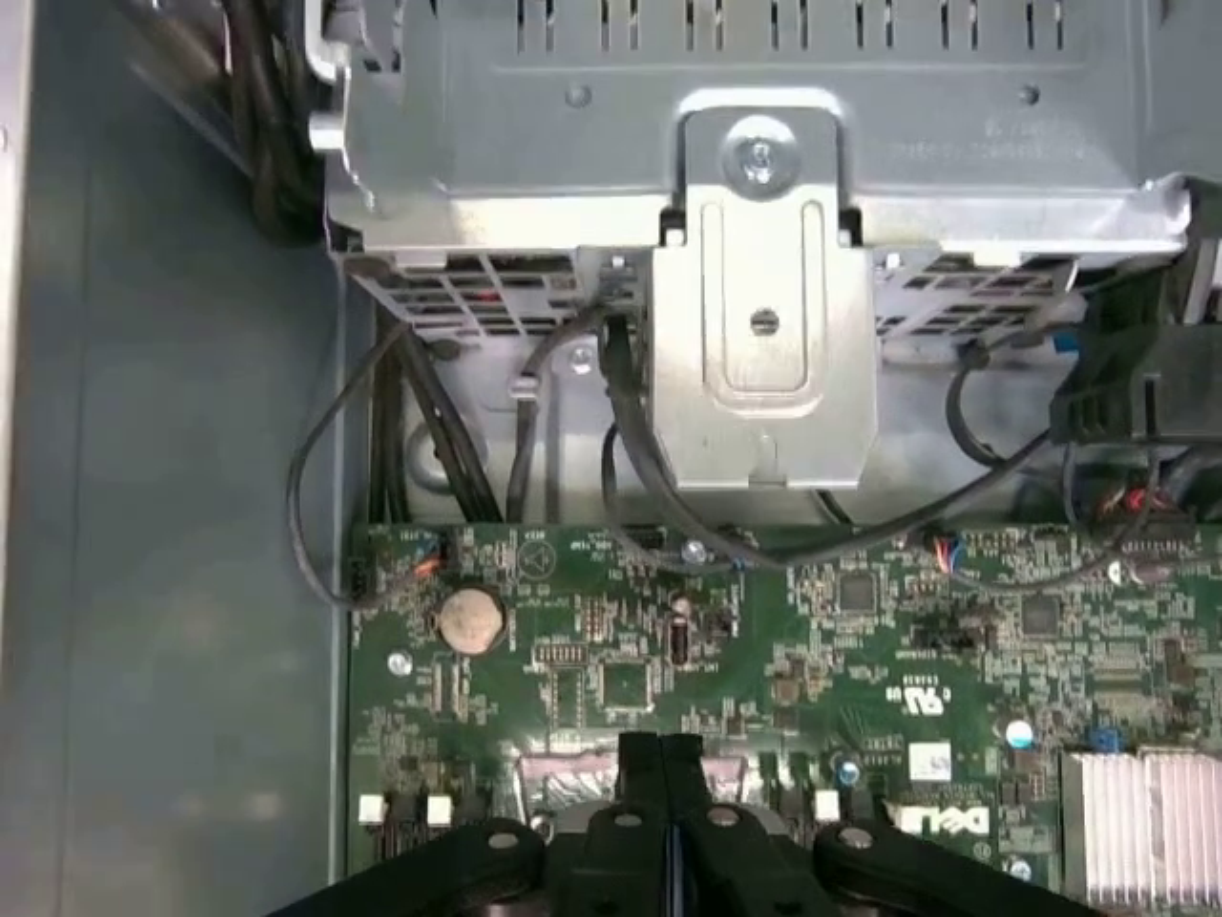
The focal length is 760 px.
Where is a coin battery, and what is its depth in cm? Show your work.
Location: (470, 618)
Edge pixels: (456, 592), (486, 652)
Size in the image = √((486 − 456)² + (652 − 592)²) = 67 px
Actual size ≈ 2.1 cm
Depth = focal length × actual size / size in the image = 760 × 2.1 / 67 = 23.8 cm
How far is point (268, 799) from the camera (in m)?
0.192
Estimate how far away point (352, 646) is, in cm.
24.3
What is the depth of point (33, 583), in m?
0.105
